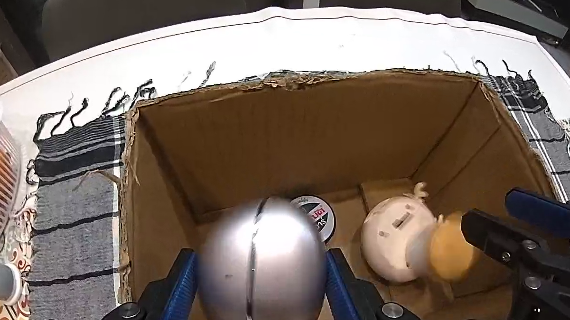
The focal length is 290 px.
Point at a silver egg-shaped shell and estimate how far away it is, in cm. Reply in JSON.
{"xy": [261, 272], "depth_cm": 9.7}
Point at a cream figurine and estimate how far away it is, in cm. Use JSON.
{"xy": [394, 239], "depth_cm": 20.6}
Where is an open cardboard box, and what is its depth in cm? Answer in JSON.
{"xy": [311, 144], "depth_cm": 19.4}
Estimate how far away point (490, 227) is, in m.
0.10
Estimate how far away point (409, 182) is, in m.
0.27
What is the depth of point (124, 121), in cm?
32.5
